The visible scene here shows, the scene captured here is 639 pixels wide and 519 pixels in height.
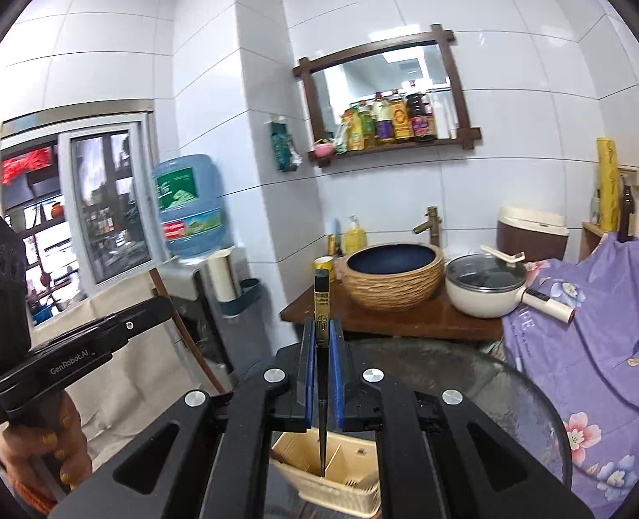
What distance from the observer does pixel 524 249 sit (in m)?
0.665

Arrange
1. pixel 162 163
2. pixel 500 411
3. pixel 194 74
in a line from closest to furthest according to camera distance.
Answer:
pixel 500 411 < pixel 162 163 < pixel 194 74

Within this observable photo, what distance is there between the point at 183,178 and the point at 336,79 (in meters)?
0.824

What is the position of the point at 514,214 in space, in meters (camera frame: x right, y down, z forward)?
(0.677, -0.156, 0.696)

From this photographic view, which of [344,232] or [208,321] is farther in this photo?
[344,232]

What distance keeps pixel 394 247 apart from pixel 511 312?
561 millimetres

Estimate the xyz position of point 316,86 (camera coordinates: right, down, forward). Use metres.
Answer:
(-0.015, -0.849, 1.057)

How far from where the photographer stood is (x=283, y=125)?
970 mm

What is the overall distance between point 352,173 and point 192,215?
71.9cm

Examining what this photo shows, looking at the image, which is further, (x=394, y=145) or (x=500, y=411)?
(x=394, y=145)

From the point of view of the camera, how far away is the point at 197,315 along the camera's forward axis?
0.893 m

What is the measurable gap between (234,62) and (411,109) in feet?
2.376

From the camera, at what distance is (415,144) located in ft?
2.891

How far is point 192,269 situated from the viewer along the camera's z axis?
841mm

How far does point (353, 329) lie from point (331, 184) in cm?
70.5

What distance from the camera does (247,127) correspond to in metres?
0.842

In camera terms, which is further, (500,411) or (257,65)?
(257,65)

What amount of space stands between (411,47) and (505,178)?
0.694m

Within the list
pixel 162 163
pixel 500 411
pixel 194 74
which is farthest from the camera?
pixel 194 74

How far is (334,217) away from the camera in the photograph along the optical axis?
1258 mm

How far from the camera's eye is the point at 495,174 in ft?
2.744

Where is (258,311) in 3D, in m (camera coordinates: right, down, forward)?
(-0.275, 0.231, 1.122)

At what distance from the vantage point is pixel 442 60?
0.731 metres
